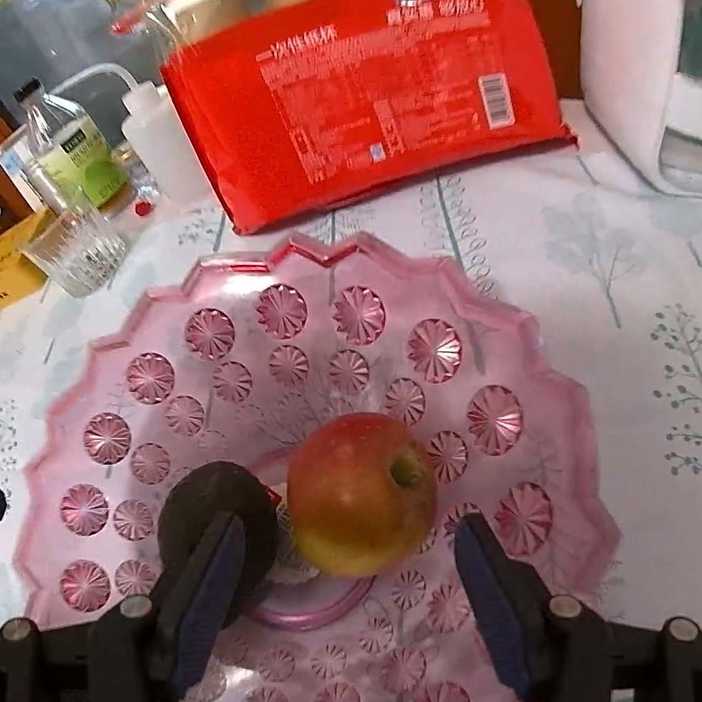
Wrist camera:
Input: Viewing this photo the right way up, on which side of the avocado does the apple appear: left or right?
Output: Right
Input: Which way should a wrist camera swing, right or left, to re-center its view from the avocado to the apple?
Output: Right
